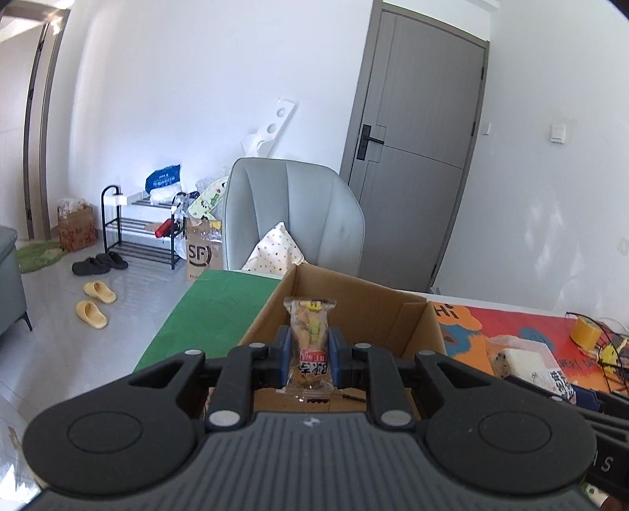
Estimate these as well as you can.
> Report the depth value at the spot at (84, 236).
Close to 1801 millimeters.
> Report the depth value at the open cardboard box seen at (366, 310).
Close to 310 millimeters.
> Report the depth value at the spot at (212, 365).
Close to 92 millimeters.
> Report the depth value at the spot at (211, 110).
Close to 1626 millimeters.
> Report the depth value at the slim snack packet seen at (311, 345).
Close to 133 millimeters.
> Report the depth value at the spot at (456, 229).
Close to 1839 millimeters.
